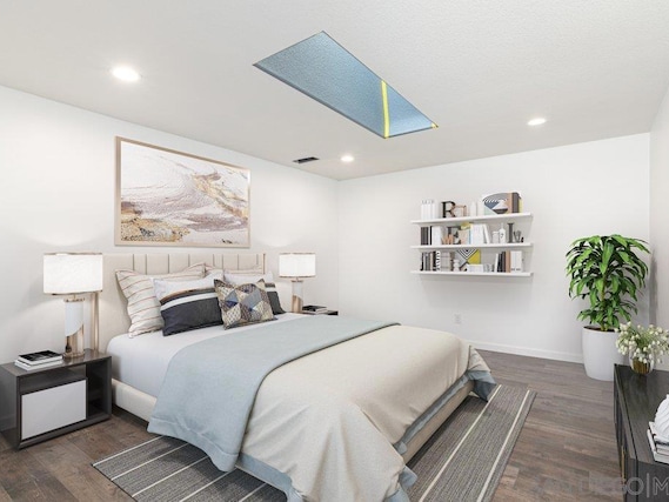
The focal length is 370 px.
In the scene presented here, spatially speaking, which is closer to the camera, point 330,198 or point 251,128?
point 251,128

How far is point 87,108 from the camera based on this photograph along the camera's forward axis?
115 inches

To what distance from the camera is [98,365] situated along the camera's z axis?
2.66 meters

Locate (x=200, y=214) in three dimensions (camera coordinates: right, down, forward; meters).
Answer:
(-1.38, -0.38, 3.76)

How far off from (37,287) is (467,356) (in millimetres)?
3274

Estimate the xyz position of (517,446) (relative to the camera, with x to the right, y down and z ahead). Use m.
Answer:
(1.13, 1.20, 2.29)

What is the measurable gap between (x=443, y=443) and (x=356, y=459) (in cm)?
104

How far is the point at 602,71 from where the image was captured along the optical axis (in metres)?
2.41

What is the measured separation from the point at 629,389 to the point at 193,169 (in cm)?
381

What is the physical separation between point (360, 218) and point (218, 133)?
8.70 ft

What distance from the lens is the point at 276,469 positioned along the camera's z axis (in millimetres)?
1650

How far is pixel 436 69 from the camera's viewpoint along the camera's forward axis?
239 centimetres

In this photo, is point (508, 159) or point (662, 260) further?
point (508, 159)

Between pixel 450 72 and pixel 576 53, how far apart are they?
704 millimetres

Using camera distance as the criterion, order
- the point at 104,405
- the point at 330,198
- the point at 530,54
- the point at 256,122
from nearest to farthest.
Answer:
the point at 530,54 < the point at 104,405 < the point at 256,122 < the point at 330,198

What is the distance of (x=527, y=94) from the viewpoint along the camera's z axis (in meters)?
2.74

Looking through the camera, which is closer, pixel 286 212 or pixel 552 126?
pixel 552 126

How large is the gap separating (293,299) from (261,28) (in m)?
2.96

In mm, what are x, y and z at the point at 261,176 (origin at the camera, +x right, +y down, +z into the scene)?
(-897, -910, 4500)

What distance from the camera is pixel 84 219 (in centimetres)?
293

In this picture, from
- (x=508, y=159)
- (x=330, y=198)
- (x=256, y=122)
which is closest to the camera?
(x=256, y=122)

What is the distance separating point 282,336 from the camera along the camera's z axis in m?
2.54

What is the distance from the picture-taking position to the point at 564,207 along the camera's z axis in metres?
4.09
